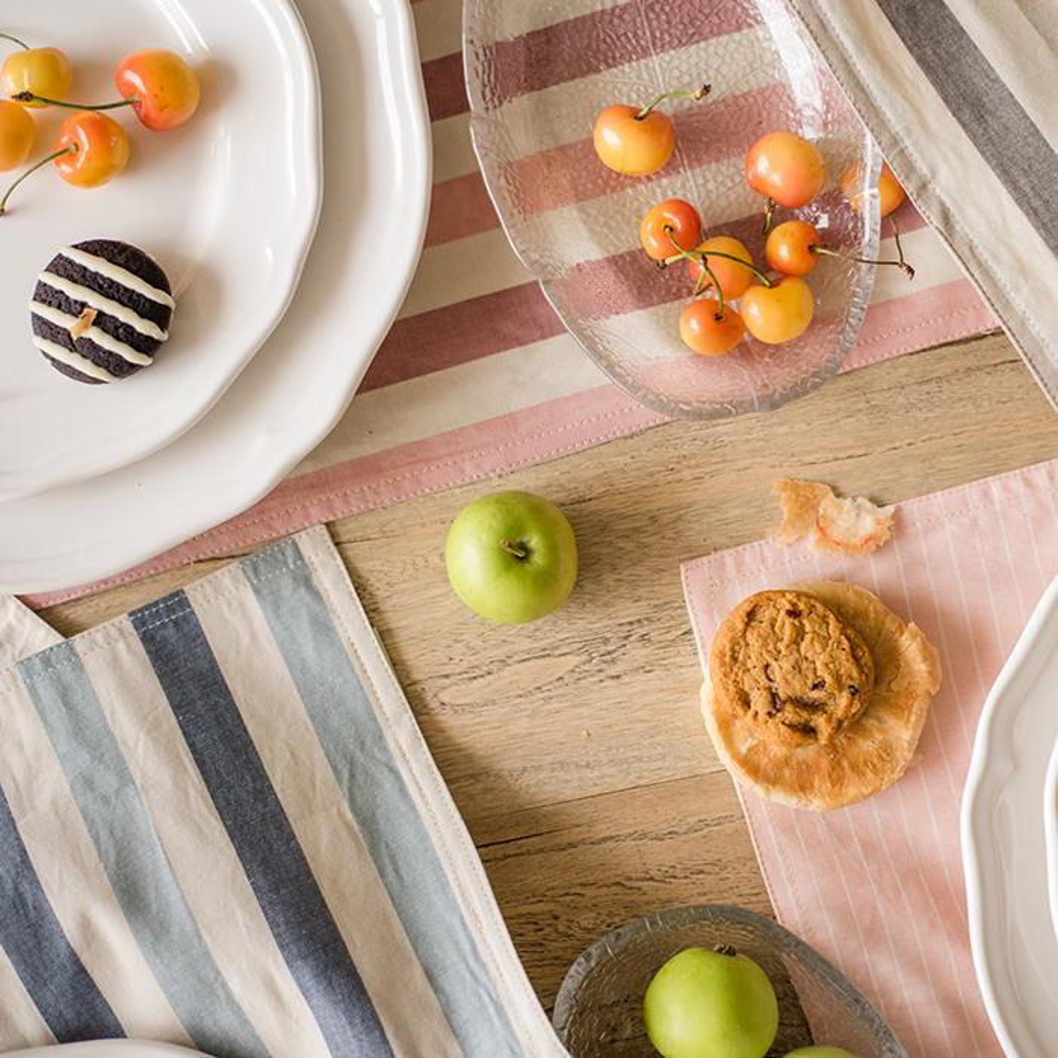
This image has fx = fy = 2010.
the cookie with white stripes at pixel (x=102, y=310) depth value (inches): 33
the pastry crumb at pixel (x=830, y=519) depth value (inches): 35
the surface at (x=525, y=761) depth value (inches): 36
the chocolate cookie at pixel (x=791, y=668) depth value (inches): 34
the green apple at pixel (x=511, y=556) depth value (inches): 34
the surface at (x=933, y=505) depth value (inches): 35
